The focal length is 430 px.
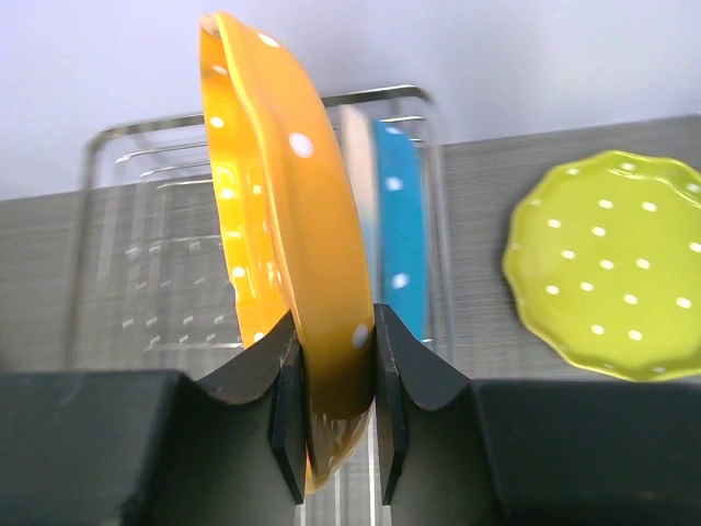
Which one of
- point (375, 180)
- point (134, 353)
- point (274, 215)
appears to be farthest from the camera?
point (134, 353)

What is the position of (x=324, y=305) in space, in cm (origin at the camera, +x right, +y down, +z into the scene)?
(-0.7, 1.0, 10.6)

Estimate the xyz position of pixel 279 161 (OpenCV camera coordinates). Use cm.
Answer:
(-1.7, -2.4, 10.2)

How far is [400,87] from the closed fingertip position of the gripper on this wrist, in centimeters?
24.1

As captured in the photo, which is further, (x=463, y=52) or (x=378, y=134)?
(x=463, y=52)

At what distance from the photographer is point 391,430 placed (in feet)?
0.275

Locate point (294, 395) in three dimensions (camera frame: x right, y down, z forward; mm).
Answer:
(-12, 28, 92)

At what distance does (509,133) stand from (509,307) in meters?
0.168

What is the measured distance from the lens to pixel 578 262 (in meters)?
0.372

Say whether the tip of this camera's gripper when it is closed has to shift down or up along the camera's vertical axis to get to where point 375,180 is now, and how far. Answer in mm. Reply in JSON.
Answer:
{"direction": "up", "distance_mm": 60}

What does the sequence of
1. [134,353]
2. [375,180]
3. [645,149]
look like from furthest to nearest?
[134,353] > [645,149] > [375,180]

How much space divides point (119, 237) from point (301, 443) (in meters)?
0.451

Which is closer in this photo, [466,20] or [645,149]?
[466,20]

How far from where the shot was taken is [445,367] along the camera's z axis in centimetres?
9.1

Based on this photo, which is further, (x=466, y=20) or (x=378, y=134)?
(x=466, y=20)

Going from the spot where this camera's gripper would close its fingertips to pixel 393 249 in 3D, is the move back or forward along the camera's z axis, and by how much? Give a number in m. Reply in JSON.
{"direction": "forward", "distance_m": 0.065}

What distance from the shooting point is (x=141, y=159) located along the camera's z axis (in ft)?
1.411

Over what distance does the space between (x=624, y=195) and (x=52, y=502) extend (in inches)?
17.31

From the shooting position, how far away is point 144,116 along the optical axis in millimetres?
372

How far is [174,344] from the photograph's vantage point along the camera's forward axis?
439mm

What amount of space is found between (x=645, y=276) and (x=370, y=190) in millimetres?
283

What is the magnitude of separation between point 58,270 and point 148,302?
12.6cm

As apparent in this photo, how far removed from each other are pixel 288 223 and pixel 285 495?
0.058 m

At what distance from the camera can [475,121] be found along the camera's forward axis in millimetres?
392

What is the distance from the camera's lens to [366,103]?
0.356 metres

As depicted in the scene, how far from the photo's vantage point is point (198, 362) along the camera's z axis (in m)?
0.430

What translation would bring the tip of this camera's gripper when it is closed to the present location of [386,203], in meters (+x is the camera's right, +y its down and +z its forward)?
(0.020, -0.048, 0.067)
